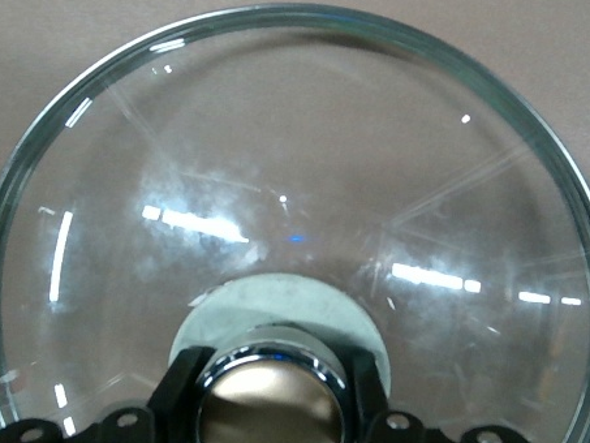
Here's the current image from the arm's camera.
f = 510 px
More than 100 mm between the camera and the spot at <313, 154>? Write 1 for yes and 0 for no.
1
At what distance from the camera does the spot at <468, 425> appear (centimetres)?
21.7 cm
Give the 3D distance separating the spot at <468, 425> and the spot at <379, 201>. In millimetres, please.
105 mm
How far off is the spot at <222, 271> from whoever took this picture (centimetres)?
21.5 cm
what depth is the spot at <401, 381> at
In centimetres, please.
21.7 cm
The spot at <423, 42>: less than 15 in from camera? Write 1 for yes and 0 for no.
1
